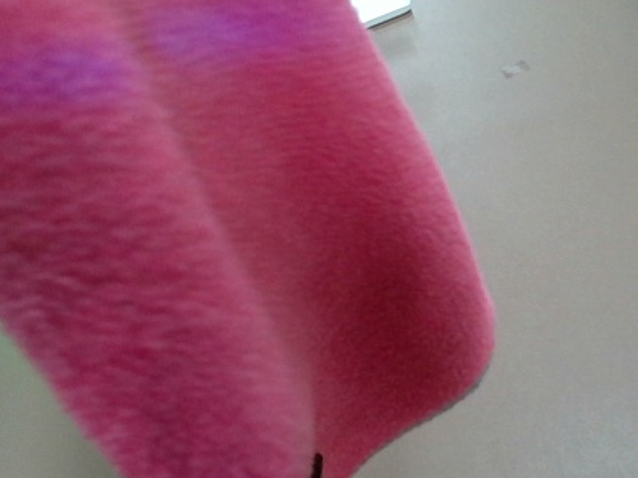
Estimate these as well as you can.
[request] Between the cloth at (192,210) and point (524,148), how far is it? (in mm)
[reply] 518 mm
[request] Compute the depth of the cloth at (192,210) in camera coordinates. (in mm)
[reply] 110 mm
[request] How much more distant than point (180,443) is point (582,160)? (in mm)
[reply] 431 mm
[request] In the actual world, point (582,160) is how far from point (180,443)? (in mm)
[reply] 518 mm
